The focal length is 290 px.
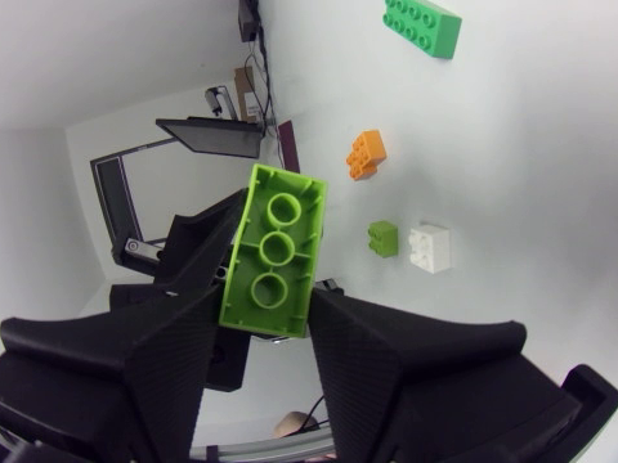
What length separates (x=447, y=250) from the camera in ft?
0.699

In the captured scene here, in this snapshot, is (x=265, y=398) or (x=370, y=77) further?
(x=265, y=398)

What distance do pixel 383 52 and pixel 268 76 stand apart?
77.5 cm

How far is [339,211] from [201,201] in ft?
7.874

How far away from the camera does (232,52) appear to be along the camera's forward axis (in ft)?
5.092

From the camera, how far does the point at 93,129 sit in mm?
2176

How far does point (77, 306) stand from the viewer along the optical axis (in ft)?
6.407

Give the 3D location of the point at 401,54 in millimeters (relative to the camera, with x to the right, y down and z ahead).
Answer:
(82, -144, 204)

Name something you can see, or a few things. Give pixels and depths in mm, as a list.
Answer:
- orange brick (367, 153): 289 mm
- long green brick (425, 25): 135 mm

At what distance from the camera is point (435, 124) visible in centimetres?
19.5

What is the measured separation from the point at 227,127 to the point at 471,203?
899 mm

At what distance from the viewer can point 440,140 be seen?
19.5cm

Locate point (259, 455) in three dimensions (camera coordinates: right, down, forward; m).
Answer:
(-0.050, 0.282, 0.284)

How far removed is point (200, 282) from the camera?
0.479 feet

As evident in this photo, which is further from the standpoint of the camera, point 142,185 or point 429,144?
point 142,185

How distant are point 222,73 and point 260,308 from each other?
241.7 centimetres

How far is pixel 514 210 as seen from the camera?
0.462 feet

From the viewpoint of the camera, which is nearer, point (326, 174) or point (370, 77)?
point (370, 77)
